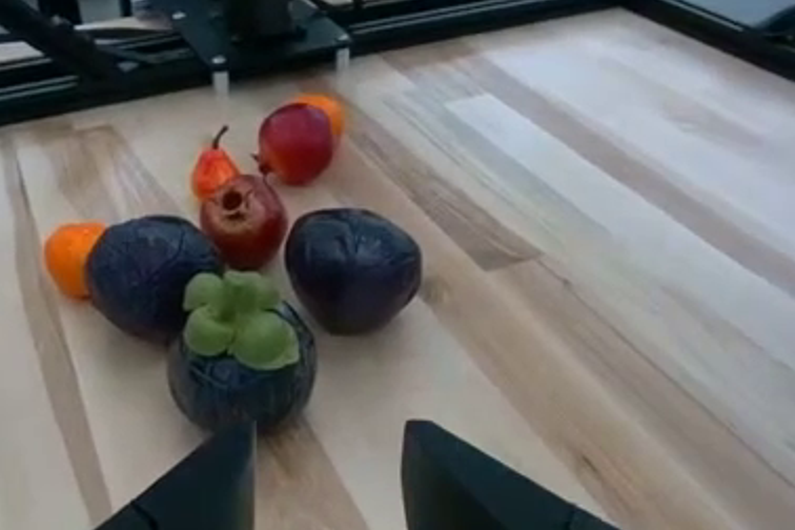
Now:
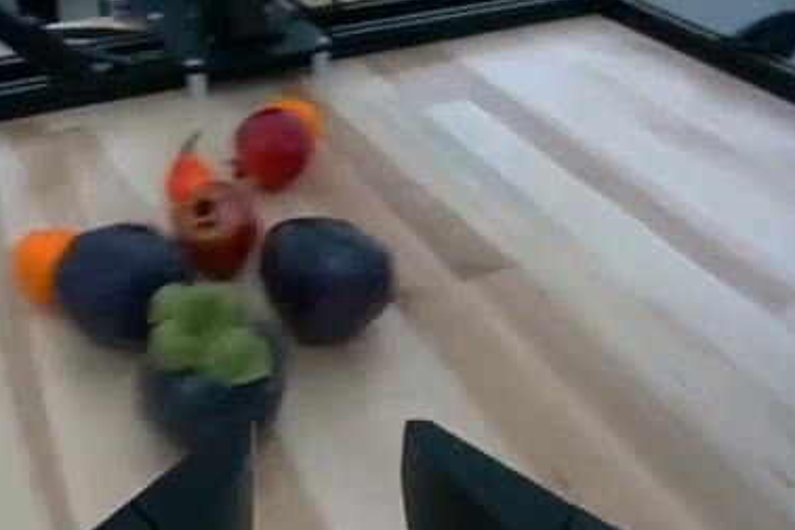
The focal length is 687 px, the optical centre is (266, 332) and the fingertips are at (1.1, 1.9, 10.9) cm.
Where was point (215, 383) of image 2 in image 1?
[248, 369]
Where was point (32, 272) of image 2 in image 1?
[65, 264]
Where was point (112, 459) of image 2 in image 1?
[145, 448]
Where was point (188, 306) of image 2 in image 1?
[221, 293]
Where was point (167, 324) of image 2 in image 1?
[201, 311]
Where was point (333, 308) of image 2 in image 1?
[360, 297]
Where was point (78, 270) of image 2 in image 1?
[110, 261]
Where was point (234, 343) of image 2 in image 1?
[266, 329]
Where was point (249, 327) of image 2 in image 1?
[279, 314]
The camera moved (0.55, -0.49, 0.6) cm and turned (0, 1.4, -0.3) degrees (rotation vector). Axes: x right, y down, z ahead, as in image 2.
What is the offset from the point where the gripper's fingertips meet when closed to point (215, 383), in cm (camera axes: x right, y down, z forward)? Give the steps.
Same point in image 1: (248, 369)
Lens distortion: small
With the camera's turn undone = (248, 369) rotated by (0, -1.4, 0.3) degrees = (231, 369)
Parallax in x = 231 - 215 = 16 px
Pixels from centre = 231 - 266 = -35 px
Depth = (focal length * move right - pixels from centre * move ahead) / parallax = (687 * 0.55 - (-35) * 0.6) / 16 = (377.85 - (-21)) / 16 = 398.85 / 16 = 24.9 cm
Right of the camera = (x - centre x) * depth / focal length = (215 - 266) * 24.9 / 687 = -1.8 cm
Down from the camera = (y - centre y) * depth / focal length = (383 - 332) * 24.9 / 687 = 1.8 cm
Offset = (right, down, depth) - fingertips = (-1.8, 1.8, 24.9) - (1.1, 1.9, 10.9) = (-2.9, -0.1, 14.0) cm
Between the fingers? no
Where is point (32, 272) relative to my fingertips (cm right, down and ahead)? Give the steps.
Same point in image 1: (65, 264)
Lens distortion: small
With the camera's turn undone = (65, 264) rotated by (0, -1.4, 0.3) degrees = (47, 262)
Parallax in x = 47 - 32 = 15 px
Pixels from centre = 47 - 266 = -219 px
Depth = (focal length * move right - pixels from centre * move ahead) / parallax = (687 * 0.55 - (-219) * 0.6) / 15 = (377.85 - (-131.4)) / 15 = 509.25 / 15 = 34.0 cm
Right of the camera = (x - centre x) * depth / focal length = (32 - 266) * 34.0 / 687 = -11.6 cm
Down from the camera = (y - centre y) * depth / focal length = (272 - 332) * 34.0 / 687 = -3.0 cm
Offset = (right, down, depth) - fingertips = (-11.6, -3.0, 34.0) - (1.1, 1.9, 10.9) = (-12.7, -4.9, 23.1) cm
Between the fingers? no
